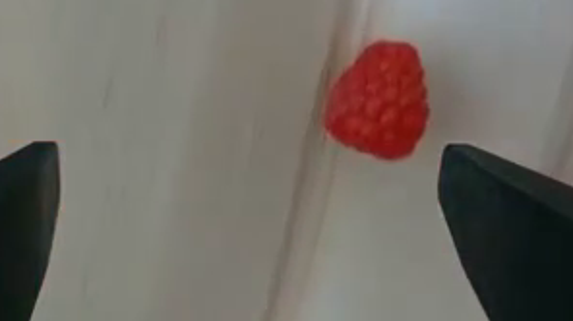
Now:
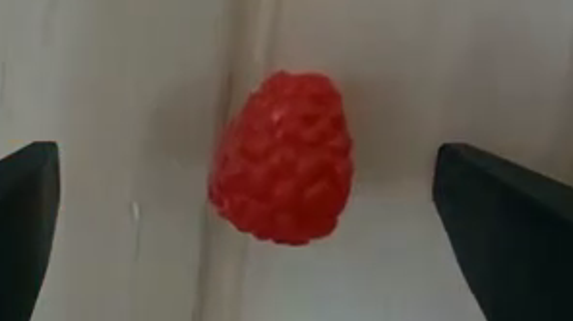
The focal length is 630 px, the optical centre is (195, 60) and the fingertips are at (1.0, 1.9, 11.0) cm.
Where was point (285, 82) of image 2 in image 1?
[387, 45]
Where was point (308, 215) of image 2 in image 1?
[404, 133]
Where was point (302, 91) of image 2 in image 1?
[400, 53]
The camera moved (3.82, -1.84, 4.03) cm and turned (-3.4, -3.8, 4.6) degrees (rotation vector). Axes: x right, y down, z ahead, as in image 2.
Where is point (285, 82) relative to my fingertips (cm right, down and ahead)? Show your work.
In image 1: (387, 45)
Lens distortion: small
With the camera's turn undone = (387, 45) rotated by (3.4, 3.8, -4.6) degrees = (431, -11)
Shift in x = 431 - 285 = 146 px
Pixels from centre = 431 - 195 = 236 px
Depth = (focal length * move right - pixels from centre * move ahead) / shift = (630 * 3.82 - 236 * 4.03) / 146 = (2406.6 - 951.08) / 146 = 1455.52 / 146 = 10.0 cm
Right of the camera = (x - centre x) * depth / focal length = (285 - 195) * 10.0 / 630 = 1.4 cm
Down from the camera = (y - centre y) * depth / focal length = (82 - 60) * 10.0 / 630 = 0.3 cm
Offset = (right, down, depth) - fingertips = (1.4, 0.3, 10.0) - (1.0, 1.9, 11.0) = (0.4, -1.6, -1.0) cm
Between the fingers? maybe
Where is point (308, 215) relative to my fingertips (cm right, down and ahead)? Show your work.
In image 1: (404, 133)
Lens distortion: small
With the camera's turn undone = (404, 133) rotated by (3.4, 3.8, -4.6) degrees = (454, 78)
Shift in x = 454 - 308 = 146 px
Pixels from centre = 454 - 195 = 259 px
Depth = (focal length * move right - pixels from centre * move ahead) / shift = (630 * 3.82 - 259 * 4.03) / 146 = (2406.6 - 1043.77) / 146 = 1362.83 / 146 = 9.3 cm
Right of the camera = (x - centre x) * depth / focal length = (308 - 195) * 9.3 / 630 = 1.7 cm
Down from the camera = (y - centre y) * depth / focal length = (215 - 60) * 9.3 / 630 = 2.3 cm
Offset = (right, down, depth) - fingertips = (1.7, 2.3, 9.3) - (1.0, 1.9, 11.0) = (0.7, 0.4, -1.7) cm
Between the fingers? yes
